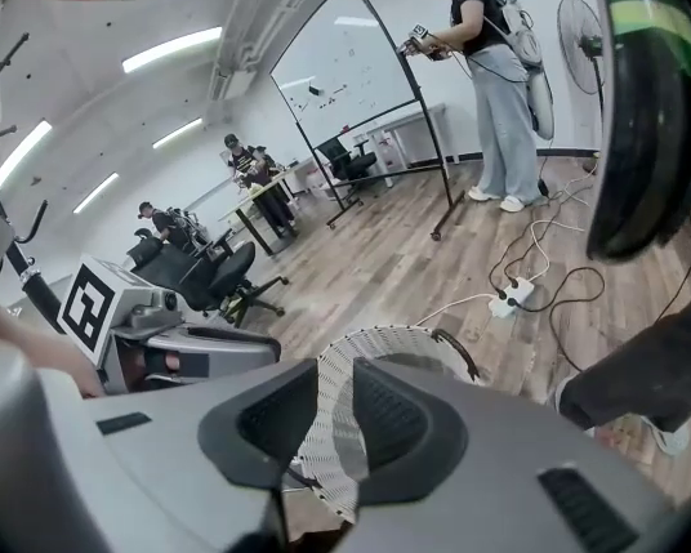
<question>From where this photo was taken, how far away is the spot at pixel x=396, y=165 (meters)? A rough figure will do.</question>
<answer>2.58</answer>
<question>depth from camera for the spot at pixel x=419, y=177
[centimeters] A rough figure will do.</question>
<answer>223</answer>
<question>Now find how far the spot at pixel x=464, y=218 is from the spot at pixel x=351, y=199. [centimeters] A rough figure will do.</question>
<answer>175</answer>
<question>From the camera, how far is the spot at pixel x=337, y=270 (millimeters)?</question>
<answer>1511</answer>
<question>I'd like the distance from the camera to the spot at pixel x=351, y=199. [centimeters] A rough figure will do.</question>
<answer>269</answer>
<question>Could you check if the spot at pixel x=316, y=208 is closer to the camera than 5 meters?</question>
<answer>Yes</answer>
